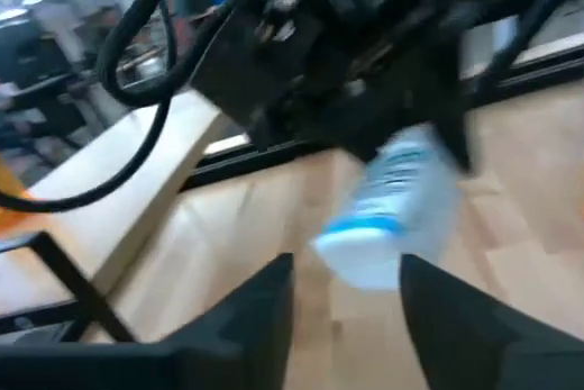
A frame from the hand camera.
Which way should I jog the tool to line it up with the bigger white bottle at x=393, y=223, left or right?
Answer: right
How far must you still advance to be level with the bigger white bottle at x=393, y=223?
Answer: about 34 millimetres
